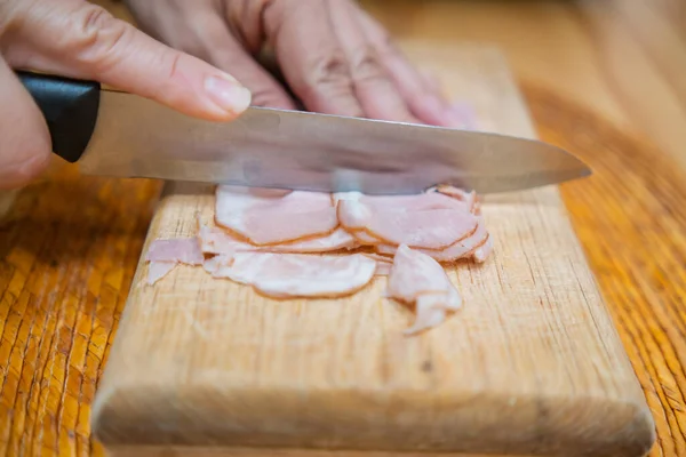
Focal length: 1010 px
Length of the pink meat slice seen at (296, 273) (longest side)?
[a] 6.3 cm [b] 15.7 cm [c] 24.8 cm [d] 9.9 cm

a

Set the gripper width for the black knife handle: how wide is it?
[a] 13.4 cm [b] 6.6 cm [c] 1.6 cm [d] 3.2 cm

d

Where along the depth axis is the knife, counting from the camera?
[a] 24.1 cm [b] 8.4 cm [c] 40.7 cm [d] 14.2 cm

c

